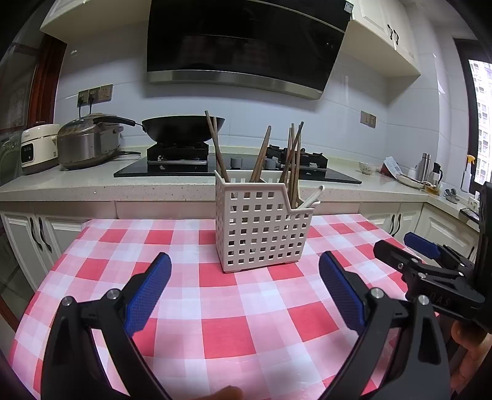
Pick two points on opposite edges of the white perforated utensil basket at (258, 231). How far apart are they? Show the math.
Real span ≈ 16.2 cm
Edge pixels: (267, 170), (267, 265)
Span in the image = 265 - 170 = 95 px
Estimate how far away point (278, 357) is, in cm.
15.4
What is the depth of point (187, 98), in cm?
83.3
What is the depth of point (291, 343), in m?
0.171
